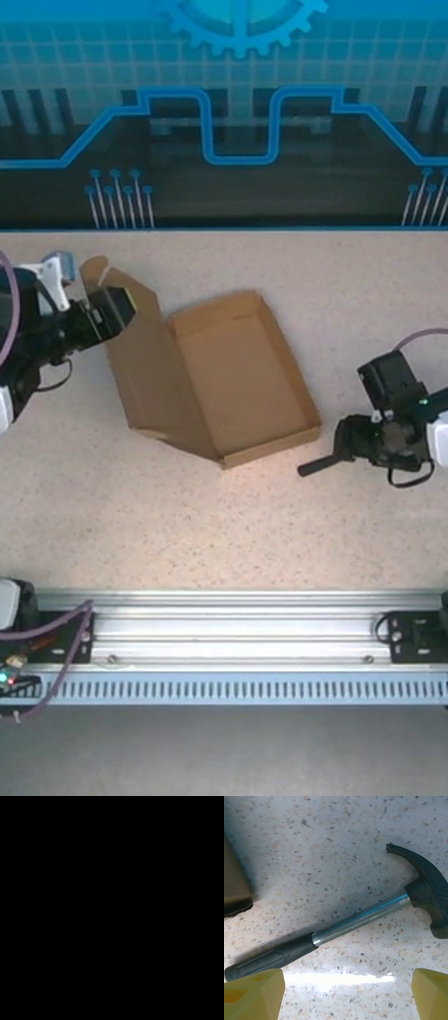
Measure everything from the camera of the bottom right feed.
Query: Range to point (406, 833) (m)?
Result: Approx. 0.112 m.
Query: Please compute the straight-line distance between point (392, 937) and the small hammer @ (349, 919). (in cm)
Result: Approx. 3.3 cm.
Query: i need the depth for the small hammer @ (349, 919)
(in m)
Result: Approx. 0.120 m.
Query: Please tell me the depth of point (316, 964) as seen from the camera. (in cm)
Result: Approx. 13.8 cm.
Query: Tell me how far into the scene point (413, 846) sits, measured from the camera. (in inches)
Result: Approx. 4.4 in.
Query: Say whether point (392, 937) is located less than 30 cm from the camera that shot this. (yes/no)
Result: Yes.
